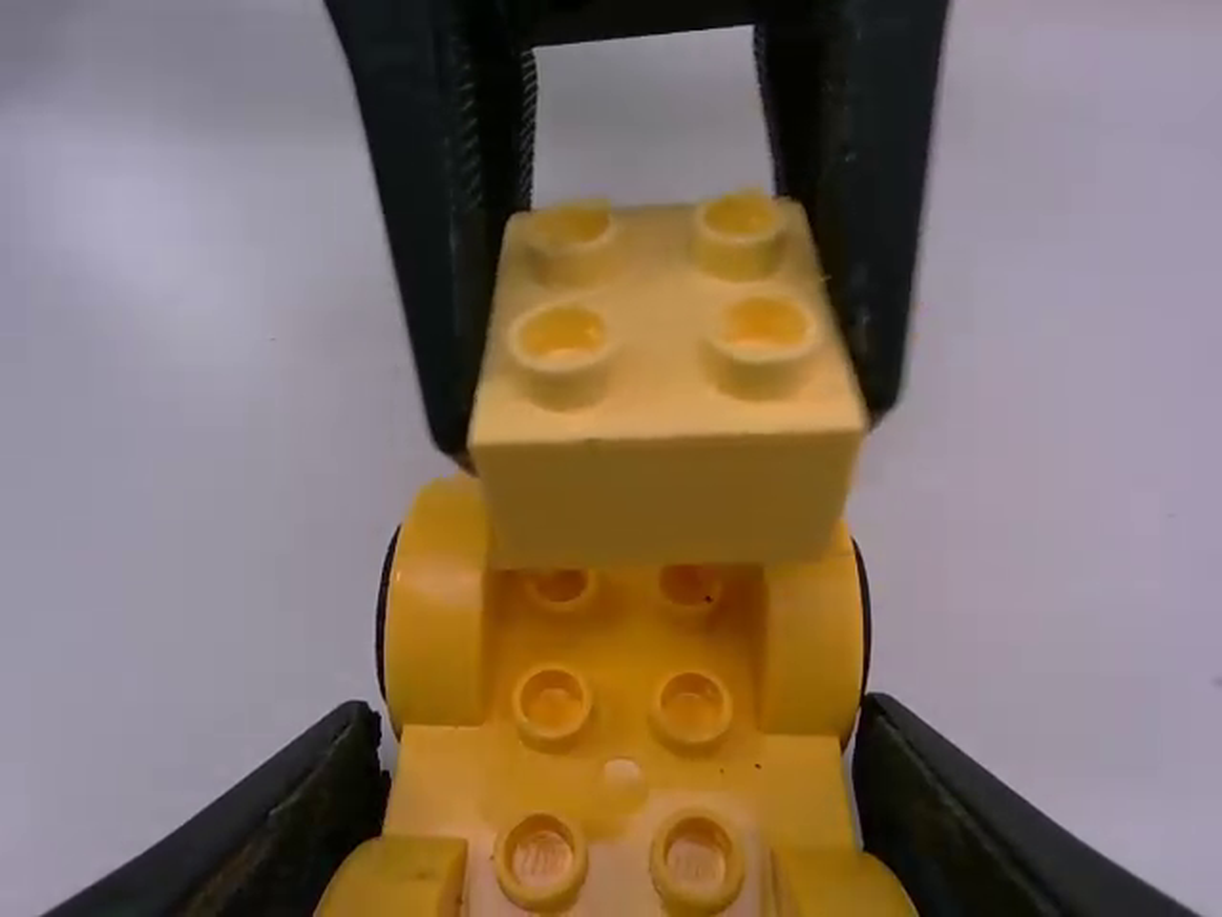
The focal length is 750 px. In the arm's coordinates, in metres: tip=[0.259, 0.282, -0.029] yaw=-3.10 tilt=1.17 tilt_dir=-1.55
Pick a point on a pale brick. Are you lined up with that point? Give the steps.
Pale brick: at (659, 493)
Going straight down, the gripper lands at: (618, 742)
Offset right in the picture ~ 0.002 m
Offset up in the picture ~ 0.006 m
Picture right, in the arm's axes = (cos(yaw), sin(yaw)) = (cos(-3.10), sin(-3.10)) = (-0.999, -0.042)
Picture up, in the arm's axes = (-sin(yaw), cos(yaw)) = (0.042, -0.999)
Move = offset right * picture right + offset up * picture up = 0.002 * (-0.999, -0.042) + 0.006 * (0.042, -0.999) = (-0.002, -0.006) m
Goal = tip + move = (0.259, 0.282) + (-0.002, -0.006) = (0.257, 0.276) m
Distance to move = sqrt((-0.002)**2 + (-0.006)**2) = 0.006 m
Lined up (within 0.02 m)? 0.006 < 0.02, so yes
